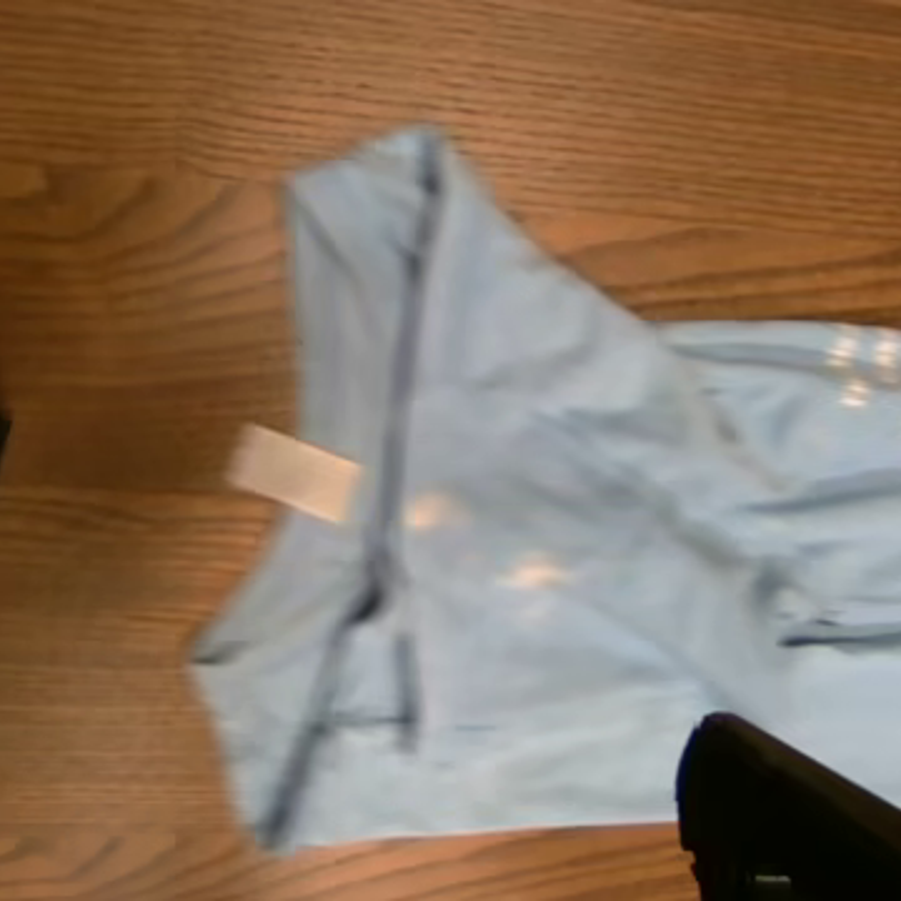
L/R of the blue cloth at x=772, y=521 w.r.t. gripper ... right
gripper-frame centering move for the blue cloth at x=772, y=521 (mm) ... right 201, down 121
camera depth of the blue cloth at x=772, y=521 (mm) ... 374
